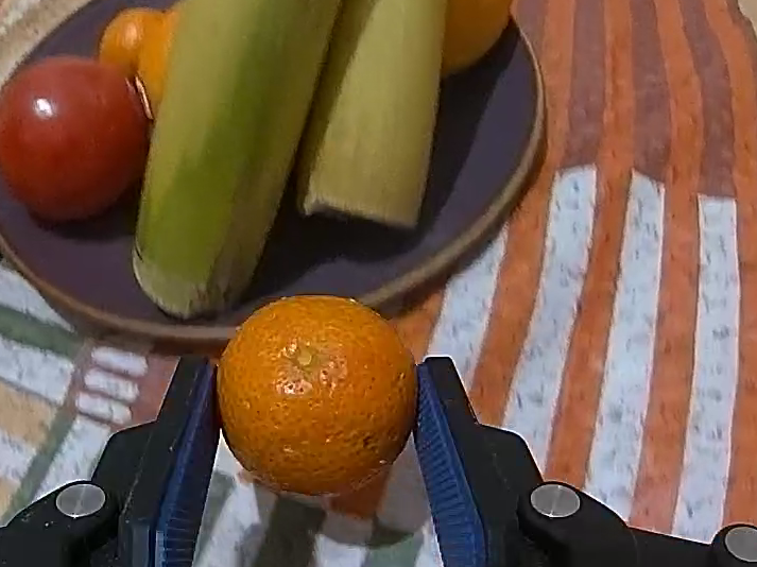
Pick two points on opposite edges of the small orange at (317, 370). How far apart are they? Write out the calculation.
Actual size ≈ 3.5 cm
Endpoints: (317, 296), (317, 497)
Apparent size = 497 - 296 = 201 px
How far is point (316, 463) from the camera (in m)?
0.102
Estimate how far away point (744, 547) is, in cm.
6.1
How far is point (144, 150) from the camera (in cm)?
19.0
